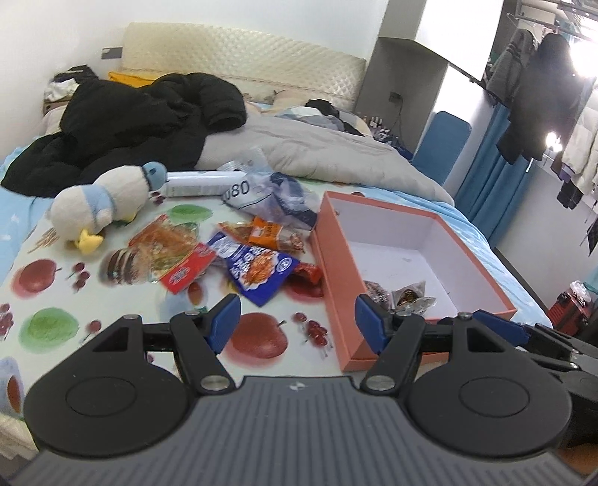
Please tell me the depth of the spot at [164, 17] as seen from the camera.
132.5 cm
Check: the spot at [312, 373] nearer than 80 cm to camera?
Yes
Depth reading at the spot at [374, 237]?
64.2 cm
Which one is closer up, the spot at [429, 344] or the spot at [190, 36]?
The spot at [429, 344]
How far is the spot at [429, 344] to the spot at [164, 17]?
222.5 cm
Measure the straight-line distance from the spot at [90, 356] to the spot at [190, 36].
204.7 cm
